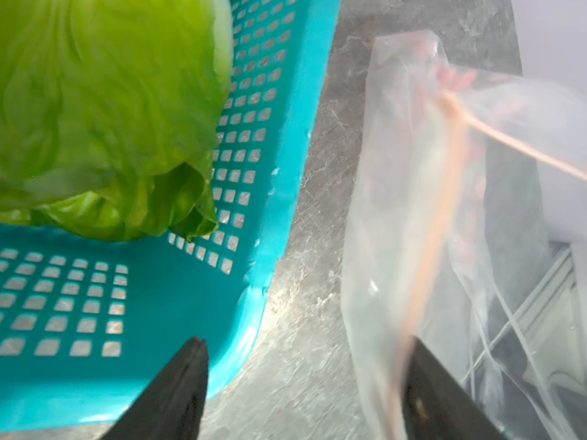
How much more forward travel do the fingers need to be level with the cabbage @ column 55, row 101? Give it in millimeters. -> 33mm
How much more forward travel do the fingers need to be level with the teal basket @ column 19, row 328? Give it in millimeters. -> 17mm
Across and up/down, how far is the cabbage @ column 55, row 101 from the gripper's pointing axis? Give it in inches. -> 3.0in left; 2.6in up
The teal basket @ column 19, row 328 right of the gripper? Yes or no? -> no
